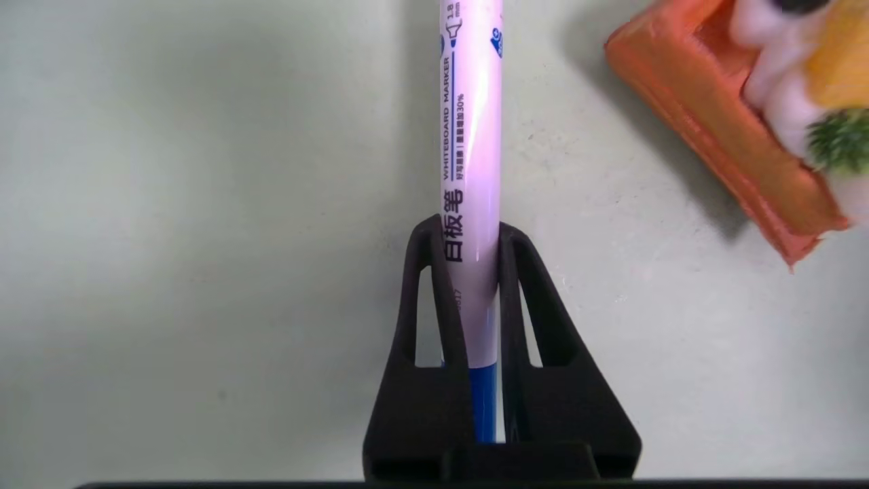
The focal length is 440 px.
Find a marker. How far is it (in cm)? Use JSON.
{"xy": [472, 22], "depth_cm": 10.4}
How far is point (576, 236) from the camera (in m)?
0.145
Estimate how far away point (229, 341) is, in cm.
14.9
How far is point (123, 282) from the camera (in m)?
0.148
